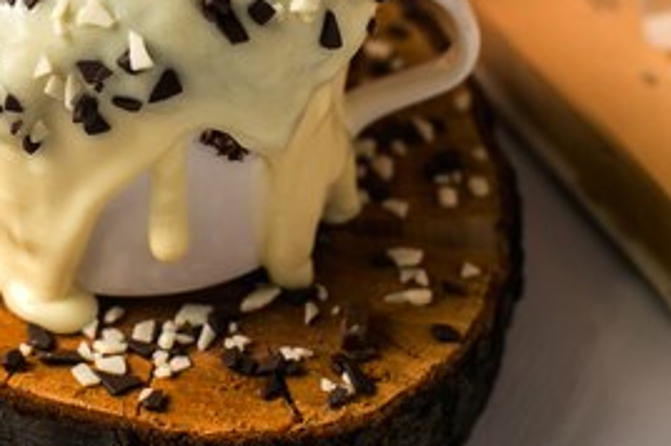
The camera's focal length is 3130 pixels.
The wooden board near (113, 434) is how far from the camera in millimetres? 637
